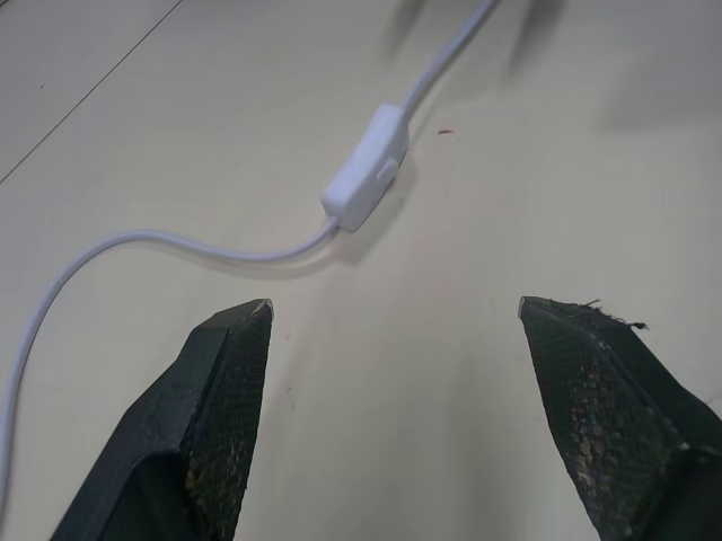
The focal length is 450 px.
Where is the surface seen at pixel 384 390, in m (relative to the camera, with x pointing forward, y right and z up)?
(0.161, 0.008, -0.043)

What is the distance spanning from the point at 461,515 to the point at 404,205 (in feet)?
0.420

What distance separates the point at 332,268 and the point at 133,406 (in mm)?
135

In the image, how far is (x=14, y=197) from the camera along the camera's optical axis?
0.847 ft

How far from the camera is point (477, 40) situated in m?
0.245

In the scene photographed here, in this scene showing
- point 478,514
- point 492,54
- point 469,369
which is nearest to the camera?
point 478,514

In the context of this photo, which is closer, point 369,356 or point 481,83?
point 369,356

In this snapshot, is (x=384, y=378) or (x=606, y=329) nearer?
(x=606, y=329)

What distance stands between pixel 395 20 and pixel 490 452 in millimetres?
247

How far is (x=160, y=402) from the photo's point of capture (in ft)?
0.211

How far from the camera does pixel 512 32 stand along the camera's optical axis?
0.797ft

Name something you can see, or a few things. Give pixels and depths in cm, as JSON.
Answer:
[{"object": "switch", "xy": [366, 169], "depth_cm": 18.8}]

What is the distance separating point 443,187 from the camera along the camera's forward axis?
0.673 feet

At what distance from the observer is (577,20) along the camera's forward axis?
237 millimetres

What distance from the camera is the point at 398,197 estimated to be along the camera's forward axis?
0.207m

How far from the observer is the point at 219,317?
86 mm

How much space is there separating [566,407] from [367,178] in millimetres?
129

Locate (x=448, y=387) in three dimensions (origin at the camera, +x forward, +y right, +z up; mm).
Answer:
(156, 31, -40)
